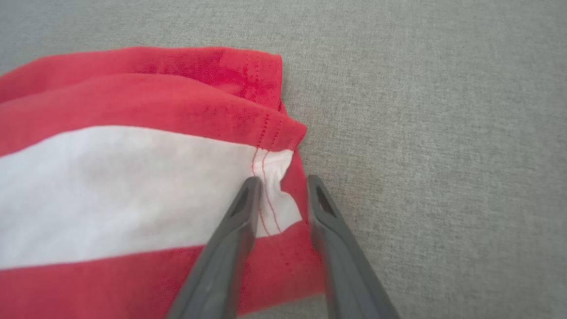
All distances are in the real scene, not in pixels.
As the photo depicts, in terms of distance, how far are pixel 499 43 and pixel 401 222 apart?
0.109m

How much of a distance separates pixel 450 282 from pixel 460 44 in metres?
0.116

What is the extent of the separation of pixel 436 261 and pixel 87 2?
1.053 ft

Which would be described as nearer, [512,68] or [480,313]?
[480,313]

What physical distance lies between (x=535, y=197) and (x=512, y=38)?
86 mm

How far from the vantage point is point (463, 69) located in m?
0.113

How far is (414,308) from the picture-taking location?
79 mm

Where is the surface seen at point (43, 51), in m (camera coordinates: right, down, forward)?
(-0.194, -0.087, 0.192)

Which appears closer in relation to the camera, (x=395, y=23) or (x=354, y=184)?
(x=354, y=184)

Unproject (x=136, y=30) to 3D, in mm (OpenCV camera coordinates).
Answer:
(-106, -93, 177)

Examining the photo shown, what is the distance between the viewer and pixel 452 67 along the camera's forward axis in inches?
4.50

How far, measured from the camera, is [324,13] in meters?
0.148

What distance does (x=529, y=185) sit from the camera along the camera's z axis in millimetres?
86

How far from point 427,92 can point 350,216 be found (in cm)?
7.1

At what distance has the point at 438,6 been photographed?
0.441 ft

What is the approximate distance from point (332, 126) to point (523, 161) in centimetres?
8.1

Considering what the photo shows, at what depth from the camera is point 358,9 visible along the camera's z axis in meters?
0.144

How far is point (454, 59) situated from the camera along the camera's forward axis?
11.6cm

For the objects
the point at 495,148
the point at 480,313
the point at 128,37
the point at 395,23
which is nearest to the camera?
the point at 480,313

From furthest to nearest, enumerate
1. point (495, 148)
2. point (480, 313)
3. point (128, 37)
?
point (128, 37), point (495, 148), point (480, 313)

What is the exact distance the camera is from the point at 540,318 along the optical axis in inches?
2.73

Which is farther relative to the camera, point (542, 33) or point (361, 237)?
point (542, 33)

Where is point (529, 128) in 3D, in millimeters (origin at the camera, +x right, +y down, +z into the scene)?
(107, -14, 95)
